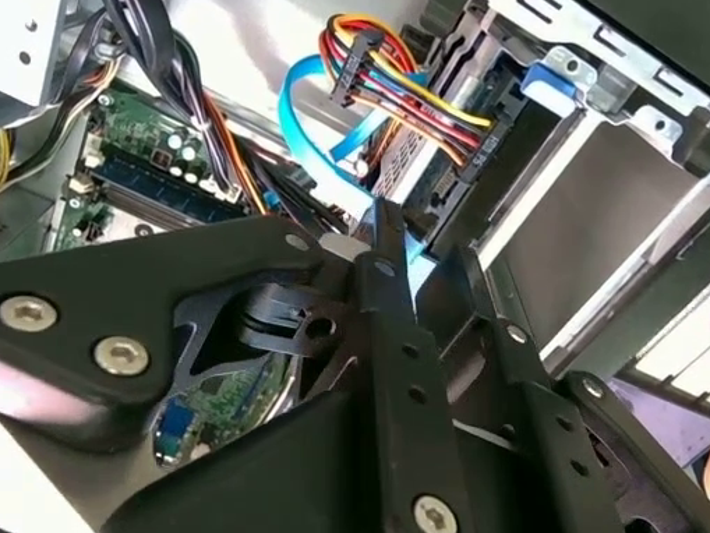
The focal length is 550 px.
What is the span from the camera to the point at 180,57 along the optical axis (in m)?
0.249

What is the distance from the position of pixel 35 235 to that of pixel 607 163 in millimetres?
340

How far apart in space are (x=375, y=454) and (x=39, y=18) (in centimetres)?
15.8

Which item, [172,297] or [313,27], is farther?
[313,27]

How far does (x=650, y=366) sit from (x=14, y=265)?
46.0cm

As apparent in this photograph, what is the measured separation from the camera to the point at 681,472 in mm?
98

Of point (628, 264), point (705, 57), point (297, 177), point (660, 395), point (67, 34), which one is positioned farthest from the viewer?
point (660, 395)

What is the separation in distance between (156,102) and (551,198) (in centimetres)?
23.3

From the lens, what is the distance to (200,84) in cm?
25.6

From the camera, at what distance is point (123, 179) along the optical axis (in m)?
0.316

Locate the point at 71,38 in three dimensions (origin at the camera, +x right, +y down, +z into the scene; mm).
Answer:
(-124, -100, 248)

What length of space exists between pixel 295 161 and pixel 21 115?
14.9 centimetres

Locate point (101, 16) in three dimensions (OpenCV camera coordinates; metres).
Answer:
(-0.103, -0.102, 0.231)

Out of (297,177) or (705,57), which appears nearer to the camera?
(705,57)

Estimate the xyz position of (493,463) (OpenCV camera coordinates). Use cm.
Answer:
(2.2, 3.1, 8.5)

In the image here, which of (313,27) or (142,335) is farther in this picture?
(313,27)

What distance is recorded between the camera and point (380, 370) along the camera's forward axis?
0.083 metres

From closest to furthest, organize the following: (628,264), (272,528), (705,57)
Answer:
(272,528) < (705,57) < (628,264)

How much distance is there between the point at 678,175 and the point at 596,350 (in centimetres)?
7.3

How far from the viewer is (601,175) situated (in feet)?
0.867

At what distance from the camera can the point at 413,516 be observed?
0.061 m

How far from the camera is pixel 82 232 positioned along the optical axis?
1.166 ft

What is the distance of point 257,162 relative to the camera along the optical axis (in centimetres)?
28.2
